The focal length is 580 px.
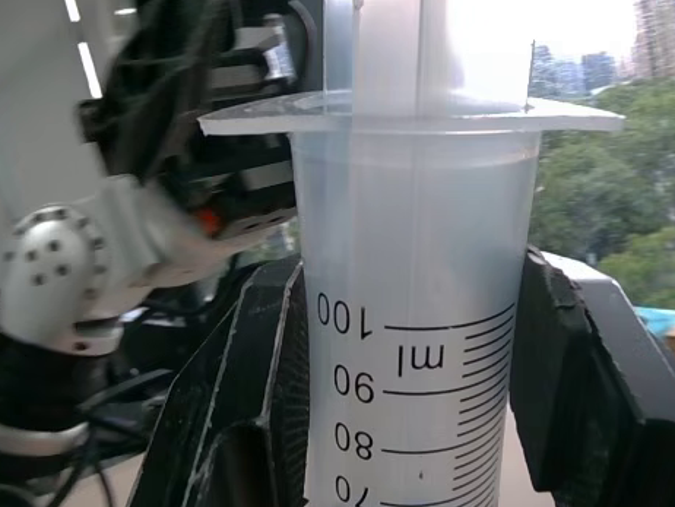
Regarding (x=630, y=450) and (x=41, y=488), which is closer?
(x=630, y=450)

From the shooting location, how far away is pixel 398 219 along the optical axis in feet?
0.24

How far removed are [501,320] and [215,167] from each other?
110 millimetres

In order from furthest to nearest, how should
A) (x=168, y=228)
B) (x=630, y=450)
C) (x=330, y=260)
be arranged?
(x=168, y=228)
(x=330, y=260)
(x=630, y=450)

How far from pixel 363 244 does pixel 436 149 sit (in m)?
0.02

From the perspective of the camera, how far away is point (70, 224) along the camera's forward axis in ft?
0.80

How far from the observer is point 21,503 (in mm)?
248

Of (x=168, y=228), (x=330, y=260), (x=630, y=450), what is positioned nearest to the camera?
(x=630, y=450)

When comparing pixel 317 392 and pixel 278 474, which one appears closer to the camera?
pixel 278 474

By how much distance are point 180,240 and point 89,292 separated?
2.17 inches

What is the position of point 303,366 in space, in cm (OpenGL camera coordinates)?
(-0.5, -1.6, -8.2)

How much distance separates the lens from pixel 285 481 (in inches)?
2.61

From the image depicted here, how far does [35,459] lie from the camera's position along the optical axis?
0.832ft

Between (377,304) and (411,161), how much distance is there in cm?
2.0

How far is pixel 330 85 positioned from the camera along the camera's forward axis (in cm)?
7.4

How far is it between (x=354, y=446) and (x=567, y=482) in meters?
0.03

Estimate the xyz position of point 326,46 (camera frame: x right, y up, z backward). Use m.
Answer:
(-0.001, 0.027, -0.074)

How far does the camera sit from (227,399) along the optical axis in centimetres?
6.2

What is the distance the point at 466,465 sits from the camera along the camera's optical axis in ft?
0.28

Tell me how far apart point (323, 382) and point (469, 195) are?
1.35 inches

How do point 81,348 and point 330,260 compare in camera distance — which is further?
point 81,348

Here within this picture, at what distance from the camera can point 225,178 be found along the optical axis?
16.9cm

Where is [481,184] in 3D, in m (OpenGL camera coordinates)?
(0.018, 0.008, -0.071)
